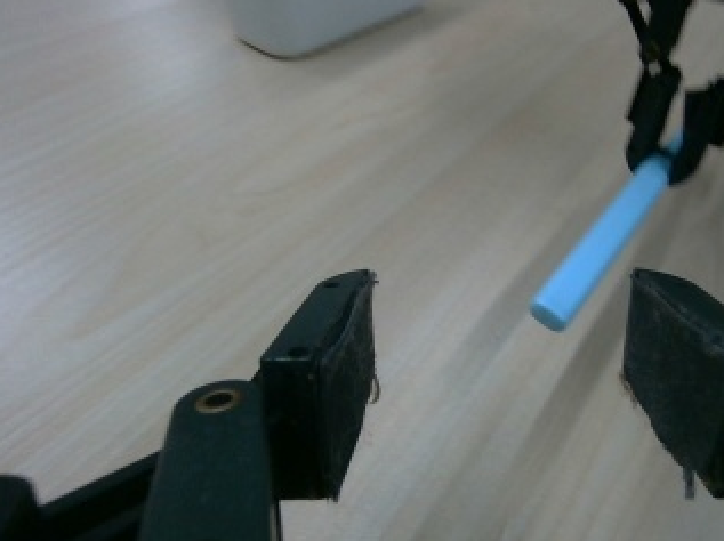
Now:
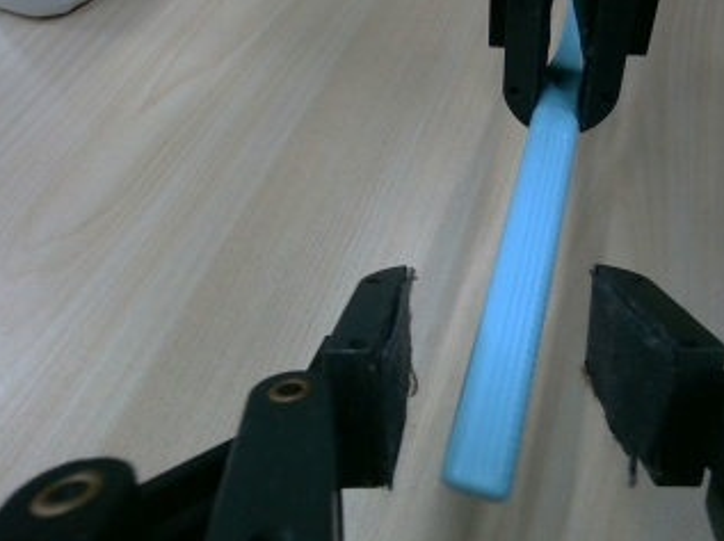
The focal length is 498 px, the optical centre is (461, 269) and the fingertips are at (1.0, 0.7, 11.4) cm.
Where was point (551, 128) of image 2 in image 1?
[649, 178]
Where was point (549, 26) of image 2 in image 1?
[665, 117]
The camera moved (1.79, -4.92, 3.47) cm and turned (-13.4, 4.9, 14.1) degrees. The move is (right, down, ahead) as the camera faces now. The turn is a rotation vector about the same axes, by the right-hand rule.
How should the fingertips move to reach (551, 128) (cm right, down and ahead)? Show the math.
In image 1: (649, 178)
Lens distortion: small
Without the rotation = (649, 178) rotated by (13.4, -4.9, -14.1) degrees = (572, 13)
Shift in y = 13 − 128 = -115 px
Pixels from centre = 13 − 269 = -256 px
Depth = (focal length × move down − pixels from centre × move ahead) ÷ shift = (498 × (-4.92) − (-256) × 3.47) ÷ (-115) = (-2450.16 − (-888.32)) ÷ (-115) = -1561.84 ÷ (-115) = 13.6 cm
Right of the camera = (x − centre x) × depth ÷ focal length = (551 − 461) × 13.6 ÷ 498 = 2.5 cm
Down from the camera = (y − centre y) × depth ÷ focal length = (128 − 269) × 13.6 ÷ 498 = -3.9 cm
From the fingertips = (right, down, depth) − fingertips = (2.5, -3.9, 13.6) − (1.0, 0.7, 11.4) = (1.5, -4.6, 2.2) cm
Between the fingers? no
